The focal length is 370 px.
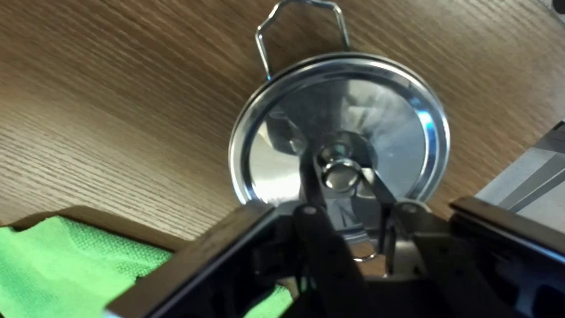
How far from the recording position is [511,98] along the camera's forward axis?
18.4 centimetres

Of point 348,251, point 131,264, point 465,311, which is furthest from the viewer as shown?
point 131,264

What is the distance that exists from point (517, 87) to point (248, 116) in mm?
132

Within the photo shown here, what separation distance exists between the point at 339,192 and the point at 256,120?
53 mm

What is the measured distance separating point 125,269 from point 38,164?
0.082 m

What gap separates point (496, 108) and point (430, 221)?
101mm

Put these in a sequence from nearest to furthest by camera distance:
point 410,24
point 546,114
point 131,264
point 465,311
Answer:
1. point 465,311
2. point 410,24
3. point 546,114
4. point 131,264

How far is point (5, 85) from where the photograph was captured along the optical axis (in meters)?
0.180

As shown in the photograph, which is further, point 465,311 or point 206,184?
point 206,184

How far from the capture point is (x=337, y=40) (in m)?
0.170

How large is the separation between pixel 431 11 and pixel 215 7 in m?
0.096

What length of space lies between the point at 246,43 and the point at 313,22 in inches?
1.27

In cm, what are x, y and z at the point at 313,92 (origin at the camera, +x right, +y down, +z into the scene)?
(1.3, -2.9, 16.1)

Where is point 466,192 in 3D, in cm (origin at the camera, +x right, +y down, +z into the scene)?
(10.5, 1.9, 21.1)

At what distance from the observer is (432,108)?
164 mm

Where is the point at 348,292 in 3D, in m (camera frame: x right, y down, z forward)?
(0.014, 0.029, 0.081)

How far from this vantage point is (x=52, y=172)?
205 mm

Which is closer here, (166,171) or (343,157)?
(343,157)

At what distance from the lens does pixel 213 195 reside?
0.213 m

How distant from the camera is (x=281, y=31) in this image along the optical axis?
0.551 feet

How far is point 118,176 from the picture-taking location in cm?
20.6

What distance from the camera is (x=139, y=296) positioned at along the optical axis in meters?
0.087

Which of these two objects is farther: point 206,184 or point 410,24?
point 206,184
